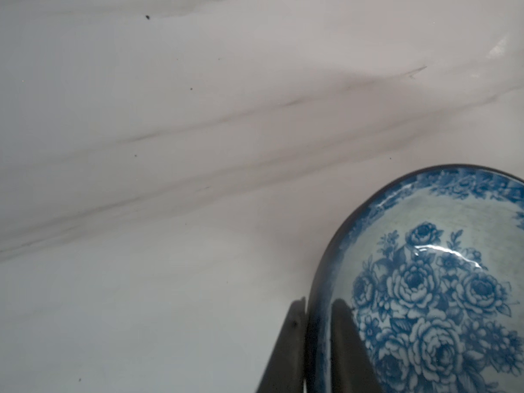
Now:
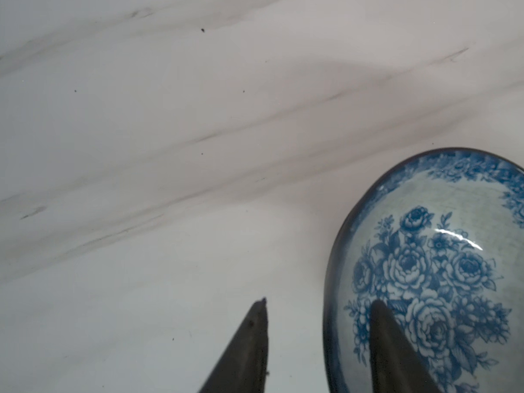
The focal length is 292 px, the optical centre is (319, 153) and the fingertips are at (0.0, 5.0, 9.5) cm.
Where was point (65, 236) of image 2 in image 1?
out of view
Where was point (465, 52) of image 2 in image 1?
[423, 70]
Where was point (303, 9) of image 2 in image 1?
[263, 9]
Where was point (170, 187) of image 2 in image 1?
[91, 194]
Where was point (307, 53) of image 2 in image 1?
[266, 55]
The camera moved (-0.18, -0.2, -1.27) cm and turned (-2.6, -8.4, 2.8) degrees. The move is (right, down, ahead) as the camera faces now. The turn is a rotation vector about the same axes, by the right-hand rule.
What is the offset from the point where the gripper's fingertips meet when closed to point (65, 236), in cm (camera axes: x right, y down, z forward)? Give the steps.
Same point in image 1: out of view, so can't triangulate
Depth by eye ~ 18.0 cm
Right of the camera ~ -15.7 cm
Down from the camera ~ 4.8 cm
Offset = (right, down, depth) - fingertips = (-15.7, 4.8, 18.0) - (0.0, 5.0, 9.5) = (-15.7, -0.2, 8.5) cm
If I closed now, would that point be between the fingertips? no
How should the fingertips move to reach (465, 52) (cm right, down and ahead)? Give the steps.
Same point in image 1: (423, 70)
Lens distortion: small
With the camera's turn undone = (423, 70) rotated by (2.6, 8.4, -2.8) degrees = (471, 43)
Shift in y = 43 - 52 = -9 px, too small to triangulate
Depth by eye ~ 20.1 cm
Right of the camera ~ 10.0 cm
Down from the camera ~ -6.5 cm
Offset = (right, down, depth) - fingertips = (10.0, -6.5, 20.1) - (0.0, 5.0, 9.5) = (10.0, -11.5, 10.6) cm
If I closed now, would that point be between the fingertips? no
